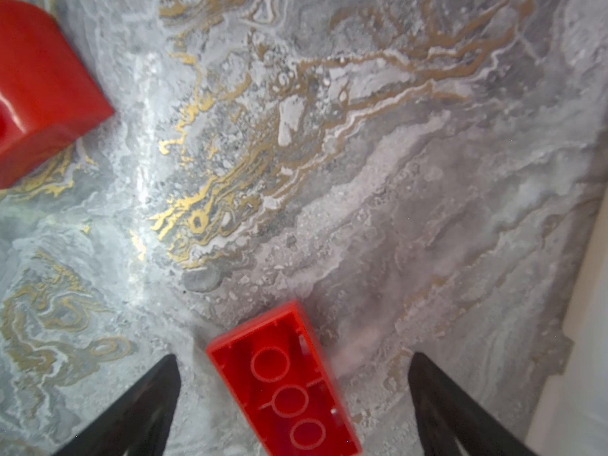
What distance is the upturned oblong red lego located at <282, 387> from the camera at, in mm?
90 mm

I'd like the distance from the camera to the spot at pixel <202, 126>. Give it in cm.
8.6 cm

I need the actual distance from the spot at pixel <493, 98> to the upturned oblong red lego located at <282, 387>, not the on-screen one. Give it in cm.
12.3 cm

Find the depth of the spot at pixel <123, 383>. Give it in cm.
10.7 cm

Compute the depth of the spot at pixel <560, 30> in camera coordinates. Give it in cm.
9.3 cm

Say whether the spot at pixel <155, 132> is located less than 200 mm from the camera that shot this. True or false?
true

